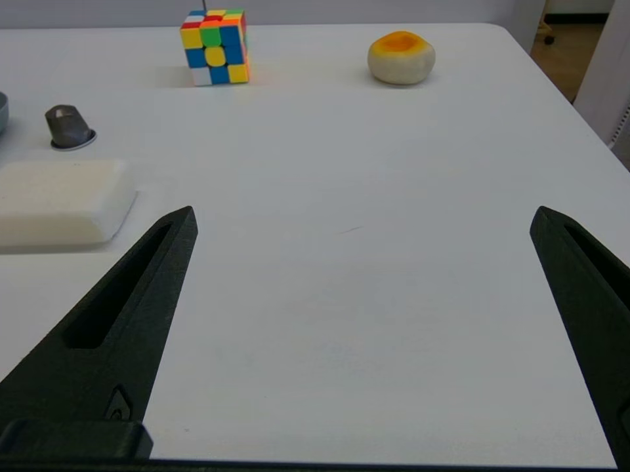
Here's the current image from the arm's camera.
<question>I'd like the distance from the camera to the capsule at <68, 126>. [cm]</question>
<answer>That's 39.1 cm.</answer>
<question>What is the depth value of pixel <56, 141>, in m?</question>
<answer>Roughly 0.402 m.</answer>
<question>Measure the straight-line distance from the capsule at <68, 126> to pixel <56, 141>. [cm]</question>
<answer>Best guess: 2.4 cm.</answer>
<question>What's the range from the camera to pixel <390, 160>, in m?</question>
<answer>Maybe 0.371 m.</answer>
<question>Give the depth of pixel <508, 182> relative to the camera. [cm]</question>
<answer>About 35.0 cm from the camera.</answer>
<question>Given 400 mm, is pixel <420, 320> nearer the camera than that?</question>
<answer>Yes.</answer>
